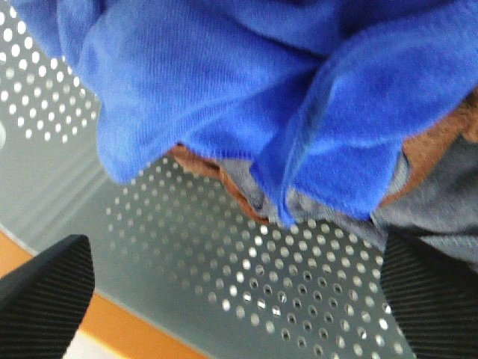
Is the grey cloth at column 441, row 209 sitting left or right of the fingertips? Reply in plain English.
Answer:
Compared with the jaws, the grey cloth at column 441, row 209 is off to the right.
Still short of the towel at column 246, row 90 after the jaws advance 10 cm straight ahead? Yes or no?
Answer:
no
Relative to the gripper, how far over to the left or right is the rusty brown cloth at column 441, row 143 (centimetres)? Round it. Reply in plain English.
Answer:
Laterally, the rusty brown cloth at column 441, row 143 lies away from the gripper tips by 10 cm to the right.
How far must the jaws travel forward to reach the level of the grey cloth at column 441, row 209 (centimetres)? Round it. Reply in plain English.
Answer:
For the fingertips to be even with the grey cloth at column 441, row 209, the arm must advance 8 cm.
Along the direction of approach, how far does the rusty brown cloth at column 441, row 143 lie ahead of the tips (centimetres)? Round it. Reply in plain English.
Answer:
To be level with the rusty brown cloth at column 441, row 143, the gripper must still advance 7 cm.
